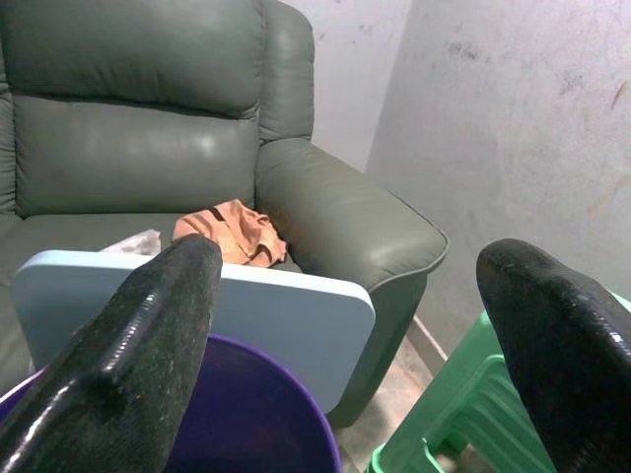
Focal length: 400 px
[request] Camera distance of the surface at 259,115? Report lengths in centimetres. A rough figure will do.
[reply] I'd say 101 centimetres.
[request] Distance of the surface at 259,115 relative to the surface at 424,337? Report lengths in centimetres. A rough figure will do.
[reply] Straight line: 76 centimetres.
[request] What's the z-distance of the surface at 219,353 from the camera? Report lengths in centimetres. A rough figure will do.
[reply] The surface at 219,353 sits about 40 centimetres away.
[request] The surface at 353,261 — depth? Report lengths in centimetres. A rough figure will do.
[reply] Approximately 70 centimetres.
